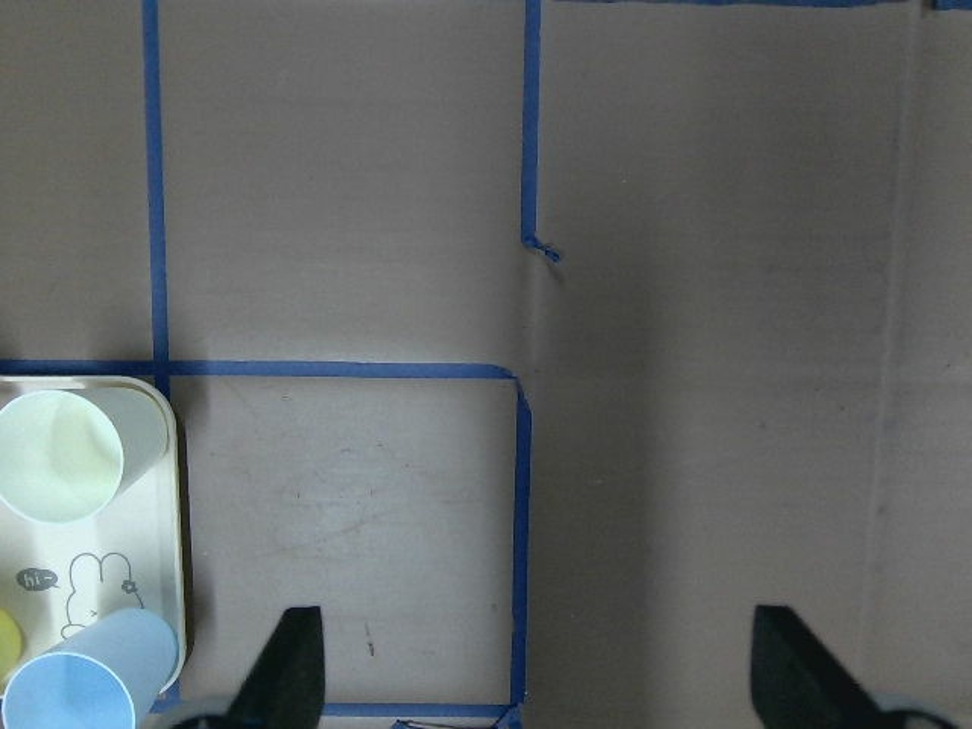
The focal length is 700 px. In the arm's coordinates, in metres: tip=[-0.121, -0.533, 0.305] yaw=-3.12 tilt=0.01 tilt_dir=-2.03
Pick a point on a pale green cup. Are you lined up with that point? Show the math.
Pale green cup: at (61, 456)
Going straight down, the gripper lands at: (507, 406)
Error right in the image ~ -0.298 m
Error up in the image ~ -0.030 m
Image right, in the arm's axes = (cos(yaw), sin(yaw)) = (cos(-3.12), sin(-3.12)) = (-1.000, -0.022)
Image up, in the arm's axes = (-sin(yaw), cos(yaw)) = (0.022, -1.000)
Move = error right * image right + error up * image up = -0.298 * (-1.000, -0.022) + (-0.030) * (0.022, -1.000) = (0.297, 0.037) m
Goal = tip + move = (-0.121, -0.533) + (0.297, 0.037) = (0.176, -0.496) m
Distance to move = sqrt(0.297**2 + 0.037**2) = 0.299 m
Lined up (within 0.02 m)? 0.299 >= 0.02, so no
